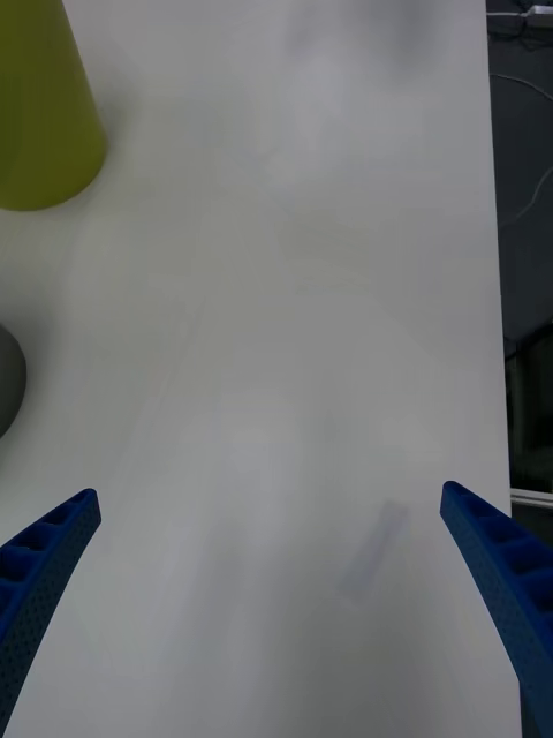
**Question:** Is the spot at column 380, row 60 set back farther from the camera than the spot at column 136, row 216? Write 1 for yes and 0 for no.
**Answer:** 1

**Question:** Distance of the spot at column 219, row 638 relative to the spot at column 285, row 701? (in m)
**Answer:** 0.064m

**Question:** Would you say the spot at column 368, row 151 lies more than 0.8m from where the camera is? Write 1 for yes and 0 for no.
**Answer:** 0

**Question:** The spot at column 164, row 226 to the spot at column 136, row 216, how far? (in m)
**Answer:** 0.034m

**Question:** Find the real distance, not the image one, between the spot at column 368, row 151 and the spot at column 380, row 60. (in m)
**Answer:** 0.148m

